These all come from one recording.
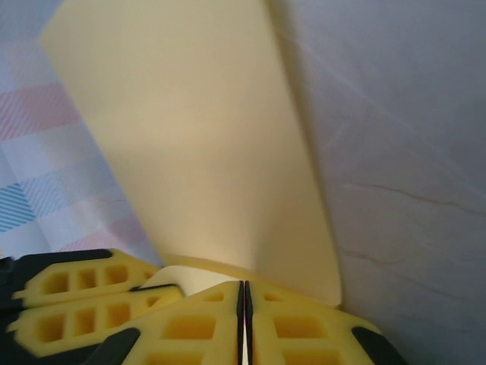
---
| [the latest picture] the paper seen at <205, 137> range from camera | 83 mm |
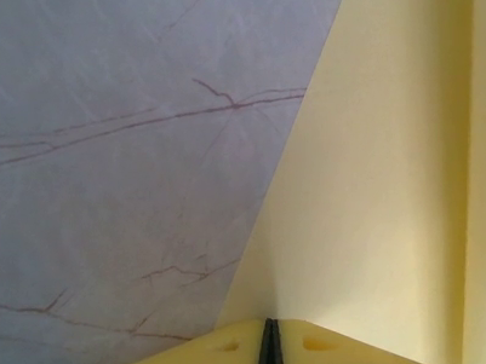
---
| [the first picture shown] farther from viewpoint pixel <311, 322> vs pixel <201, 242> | Pixel <201, 242> |
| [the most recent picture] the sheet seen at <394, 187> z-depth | 96 mm |
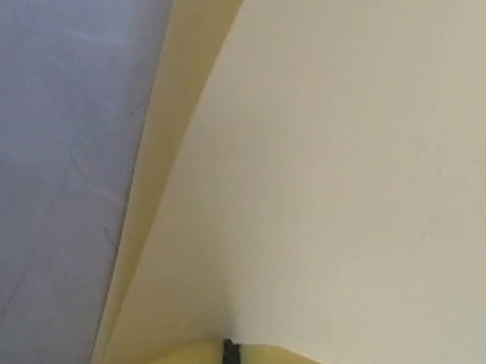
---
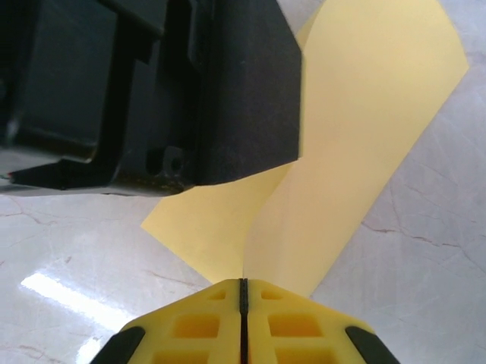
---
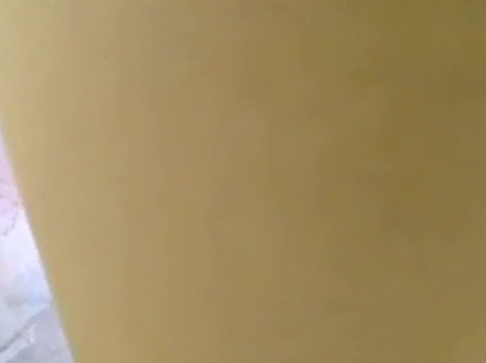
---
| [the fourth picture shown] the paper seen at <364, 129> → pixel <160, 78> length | 149 mm |
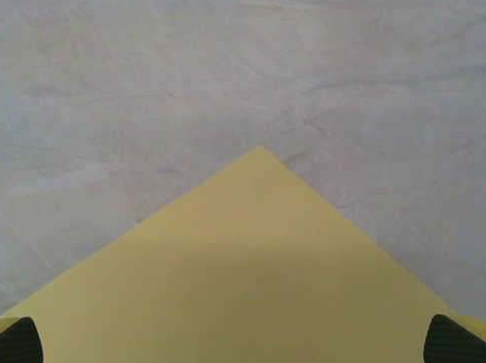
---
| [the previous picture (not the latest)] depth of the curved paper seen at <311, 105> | 43 mm |
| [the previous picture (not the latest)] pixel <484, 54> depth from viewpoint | 42 mm |
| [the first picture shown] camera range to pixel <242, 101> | 68 mm |
